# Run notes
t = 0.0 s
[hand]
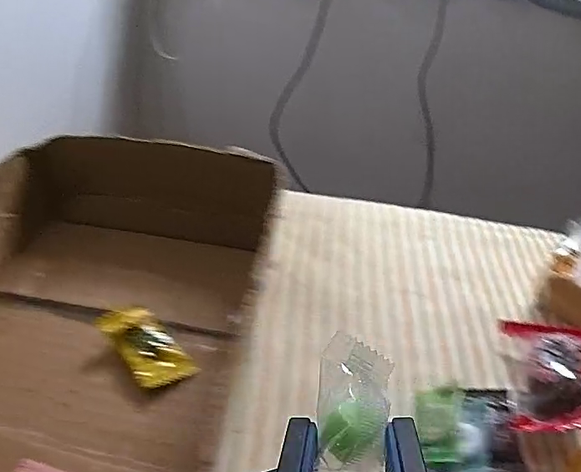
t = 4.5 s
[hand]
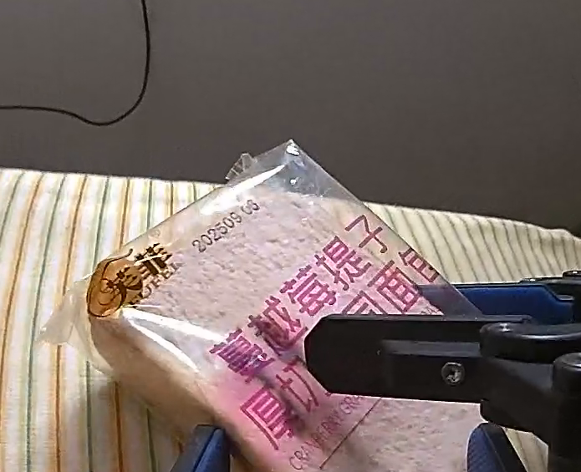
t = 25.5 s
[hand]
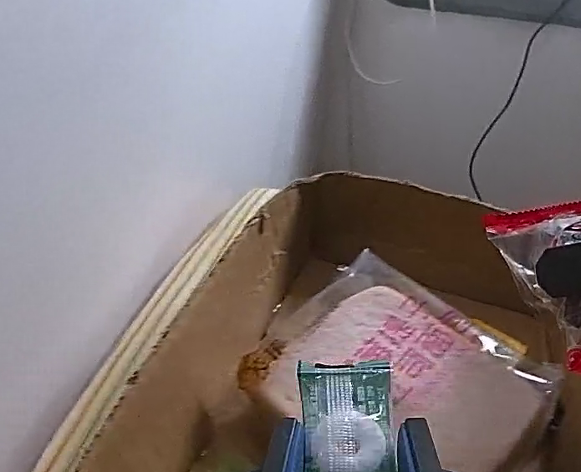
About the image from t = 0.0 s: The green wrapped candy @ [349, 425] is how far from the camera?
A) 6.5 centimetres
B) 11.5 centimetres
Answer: B
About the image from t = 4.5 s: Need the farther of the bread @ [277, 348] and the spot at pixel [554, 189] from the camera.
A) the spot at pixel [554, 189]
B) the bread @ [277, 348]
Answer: A
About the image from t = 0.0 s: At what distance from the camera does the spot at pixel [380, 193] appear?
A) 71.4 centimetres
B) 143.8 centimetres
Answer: A
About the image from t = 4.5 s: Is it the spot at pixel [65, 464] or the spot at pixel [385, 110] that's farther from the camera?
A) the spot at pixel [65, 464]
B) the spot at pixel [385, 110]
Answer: B
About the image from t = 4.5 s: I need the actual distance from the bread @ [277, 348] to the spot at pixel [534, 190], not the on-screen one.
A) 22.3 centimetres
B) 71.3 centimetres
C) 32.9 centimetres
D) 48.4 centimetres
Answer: B
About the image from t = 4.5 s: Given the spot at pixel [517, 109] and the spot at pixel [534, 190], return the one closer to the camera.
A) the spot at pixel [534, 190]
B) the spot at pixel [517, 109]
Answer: B
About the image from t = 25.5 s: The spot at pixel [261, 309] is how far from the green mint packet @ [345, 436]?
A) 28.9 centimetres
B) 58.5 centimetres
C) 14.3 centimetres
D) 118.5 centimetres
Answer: C
